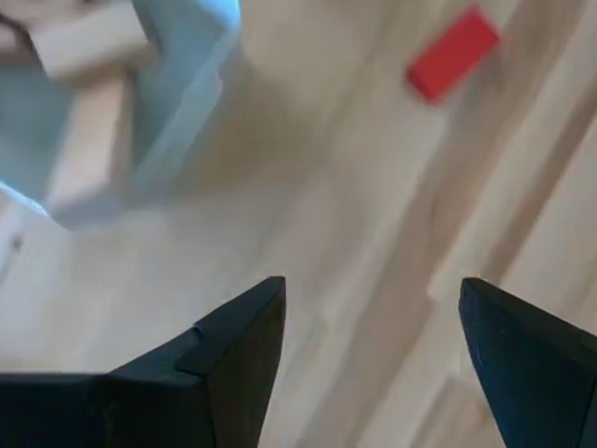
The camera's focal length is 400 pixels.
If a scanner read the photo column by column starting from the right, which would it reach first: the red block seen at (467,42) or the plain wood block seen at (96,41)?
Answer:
the red block
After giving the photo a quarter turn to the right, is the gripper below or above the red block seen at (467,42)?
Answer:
above
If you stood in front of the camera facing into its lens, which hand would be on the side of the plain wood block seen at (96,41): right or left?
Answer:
right
